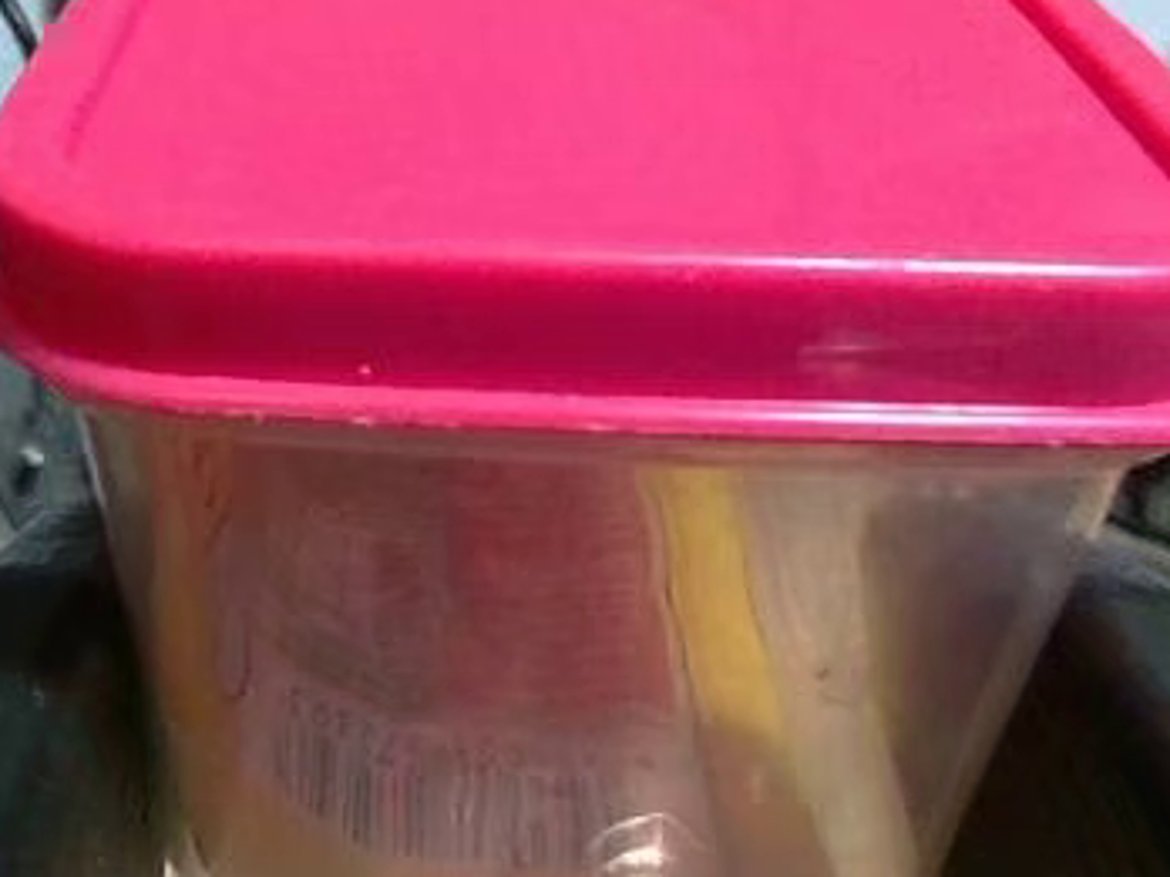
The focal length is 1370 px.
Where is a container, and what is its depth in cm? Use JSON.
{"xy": [616, 280], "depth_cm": 5.5}
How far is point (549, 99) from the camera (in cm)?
7.0
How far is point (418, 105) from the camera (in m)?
0.069
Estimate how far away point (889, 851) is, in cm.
8.0
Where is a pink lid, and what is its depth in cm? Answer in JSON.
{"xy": [469, 112], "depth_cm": 6.9}
